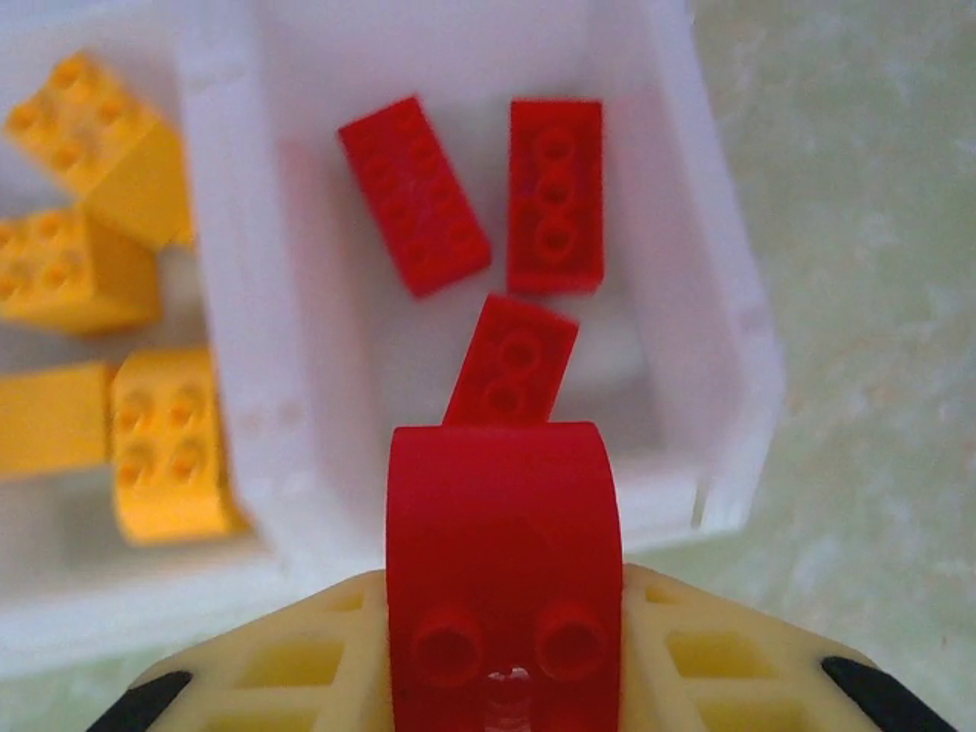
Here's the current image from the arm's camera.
If this photo were rotated 90 degrees counterclockwise, would the studs-up red brick located at [557, 136] be above or below the orange-yellow plastic brick located at [107, 145]?
above
If the robot kept only the left half of the image, would the orange-yellow plastic brick located at [107, 145] still be visible?
yes
